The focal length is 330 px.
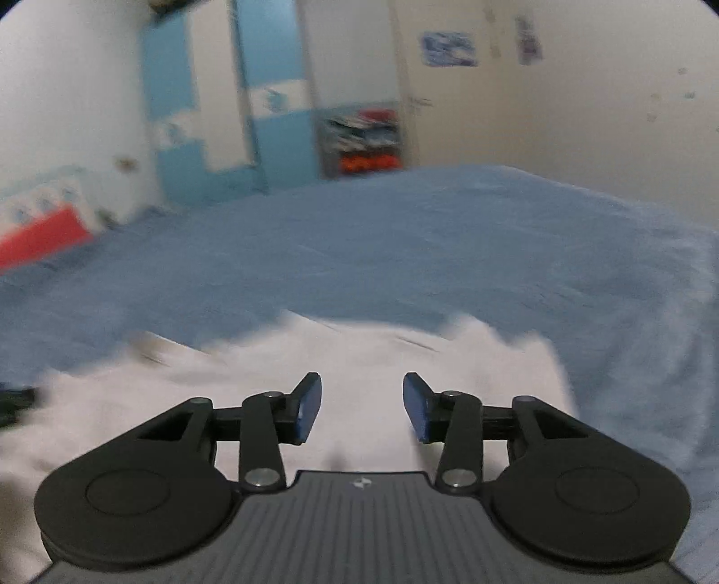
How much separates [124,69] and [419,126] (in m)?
2.222

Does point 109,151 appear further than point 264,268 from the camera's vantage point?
Yes

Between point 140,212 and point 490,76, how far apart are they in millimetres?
2545

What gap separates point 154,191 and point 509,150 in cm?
268.4

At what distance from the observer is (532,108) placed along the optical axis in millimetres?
1772

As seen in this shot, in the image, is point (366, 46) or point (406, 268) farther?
point (366, 46)

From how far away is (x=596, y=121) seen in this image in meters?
1.210

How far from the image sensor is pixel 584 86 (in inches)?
46.70

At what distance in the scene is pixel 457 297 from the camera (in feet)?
0.982

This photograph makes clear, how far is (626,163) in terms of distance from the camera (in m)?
1.100

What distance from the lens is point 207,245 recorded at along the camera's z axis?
62.6cm

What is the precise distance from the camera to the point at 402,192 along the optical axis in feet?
2.427

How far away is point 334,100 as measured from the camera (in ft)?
7.000

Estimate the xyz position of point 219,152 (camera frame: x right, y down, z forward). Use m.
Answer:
(-0.951, -1.032, 1.901)

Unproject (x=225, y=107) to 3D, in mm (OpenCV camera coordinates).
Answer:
(-887, -1297, 1749)

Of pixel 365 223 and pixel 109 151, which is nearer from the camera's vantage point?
pixel 365 223

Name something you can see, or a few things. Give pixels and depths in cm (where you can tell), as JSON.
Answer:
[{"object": "wardrobe", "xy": [225, 112], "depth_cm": 177.0}, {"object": "bed", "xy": [450, 234], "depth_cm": 44.7}, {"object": "garment", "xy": [342, 360]}]

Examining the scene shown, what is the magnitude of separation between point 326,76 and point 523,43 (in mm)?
1466
